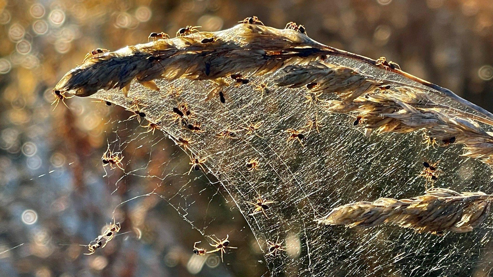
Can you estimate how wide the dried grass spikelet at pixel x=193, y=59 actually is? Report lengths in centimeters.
0.7 cm.

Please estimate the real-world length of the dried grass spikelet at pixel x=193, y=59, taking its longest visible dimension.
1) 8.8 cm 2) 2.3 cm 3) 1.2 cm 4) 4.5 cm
4)

